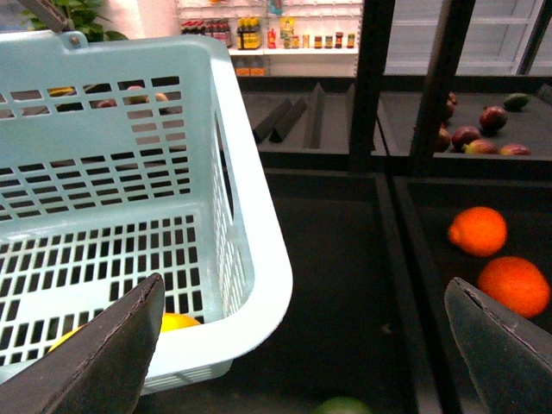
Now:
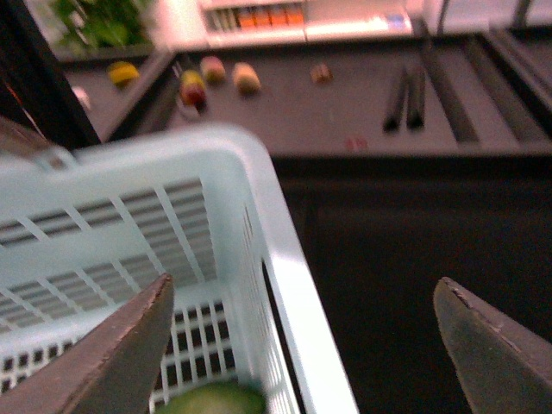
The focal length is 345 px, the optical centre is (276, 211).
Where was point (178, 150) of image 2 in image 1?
[163, 47]
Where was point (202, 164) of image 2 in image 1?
[180, 62]
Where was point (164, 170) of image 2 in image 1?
[151, 62]
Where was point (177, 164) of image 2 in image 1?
[161, 58]
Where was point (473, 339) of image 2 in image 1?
on the gripper
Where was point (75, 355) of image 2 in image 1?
on the gripper
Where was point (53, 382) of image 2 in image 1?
on the gripper
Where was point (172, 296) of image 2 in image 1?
on the gripper
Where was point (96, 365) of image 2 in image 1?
on the gripper
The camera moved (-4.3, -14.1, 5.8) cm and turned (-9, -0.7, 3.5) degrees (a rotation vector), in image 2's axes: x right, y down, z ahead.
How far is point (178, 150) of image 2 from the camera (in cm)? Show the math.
Same point in image 1: (163, 47)
Lens distortion: small
Without the rotation = (163, 47) rotated by (9, 0.7, -3.5) degrees = (145, -16)
Shift in y = -16 − 150 = -166 px
Pixels from centre = -16 − 211 = -227 px
Depth = (focal length × move down − pixels from centre × move ahead) ÷ shift = (345 × (-14.1) − (-227) × 5.8) ÷ (-166) = (-4864.5 − (-1316.6)) ÷ (-166) = -3547.9 ÷ (-166) = 21.4 cm
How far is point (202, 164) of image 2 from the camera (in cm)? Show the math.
Same point in image 1: (180, 62)
Lens distortion: small
Without the rotation = (180, 62) rotated by (9, 0.7, -3.5) degrees = (165, 0)
Shift in y = 0 − 164 = -164 px
Pixels from centre = 0 − 211 = -211 px
Depth = (focal length × move down − pixels from centre × move ahead) ÷ shift = (345 × (-14.1) − (-211) × 5.8) ÷ (-164) = (-4864.5 − (-1223.8)) ÷ (-164) = -3640.7 ÷ (-164) = 22.2 cm
